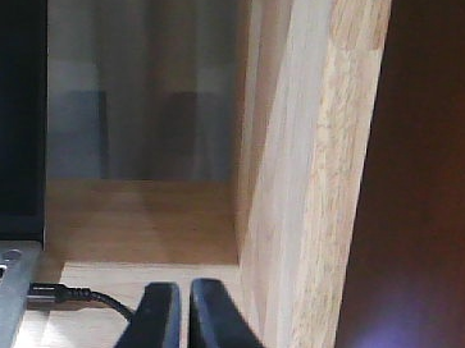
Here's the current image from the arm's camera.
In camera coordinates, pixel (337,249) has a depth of 0.236 metres.
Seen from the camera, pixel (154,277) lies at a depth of 0.434 metres.
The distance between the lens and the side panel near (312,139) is 0.220 metres.
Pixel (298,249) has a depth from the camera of 0.244 metres.
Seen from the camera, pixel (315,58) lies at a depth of 0.217 metres.
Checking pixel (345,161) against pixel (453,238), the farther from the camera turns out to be pixel (453,238).
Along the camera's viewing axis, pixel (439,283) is 0.393 metres out.
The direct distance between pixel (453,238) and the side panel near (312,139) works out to 0.198 metres.
